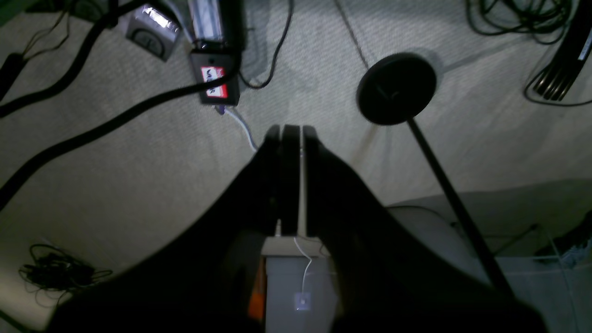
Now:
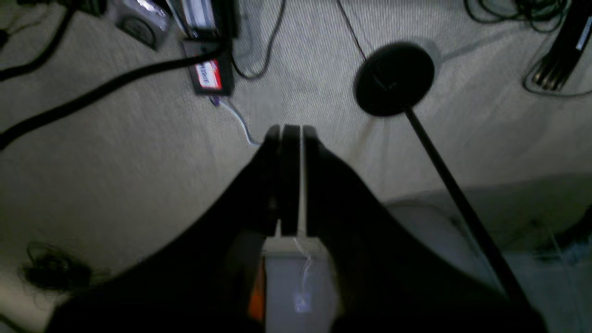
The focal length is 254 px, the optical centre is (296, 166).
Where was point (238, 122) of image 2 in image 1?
[242, 129]
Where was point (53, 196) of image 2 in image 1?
[58, 200]
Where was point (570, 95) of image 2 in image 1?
[571, 104]
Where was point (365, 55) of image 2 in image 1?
[369, 66]
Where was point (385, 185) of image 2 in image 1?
[387, 191]
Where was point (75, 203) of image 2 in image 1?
[79, 206]
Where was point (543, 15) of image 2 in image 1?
[545, 26]
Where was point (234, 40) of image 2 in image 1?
[242, 54]
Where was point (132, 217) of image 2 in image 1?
[136, 220]
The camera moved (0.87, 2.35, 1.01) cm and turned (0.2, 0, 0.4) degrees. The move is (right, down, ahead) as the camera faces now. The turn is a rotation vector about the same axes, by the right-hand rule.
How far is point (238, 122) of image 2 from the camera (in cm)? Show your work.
Same point in image 1: (242, 129)
Lens distortion: small
Without the rotation = (242, 129) rotated by (-0.2, 0, -0.4) degrees = (242, 130)
Disparity in y = 130 - 122 = 8 px, too small to triangulate
Depth by eye ≈ 76.0 cm
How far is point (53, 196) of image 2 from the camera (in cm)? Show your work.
Same point in image 1: (58, 200)
Lens distortion: small
Without the rotation = (58, 200) rotated by (-0.2, 0, -0.4) degrees = (58, 203)
Disparity in y = 203 - 196 = 7 px, too small to triangulate
Depth by eye ≈ 94.3 cm
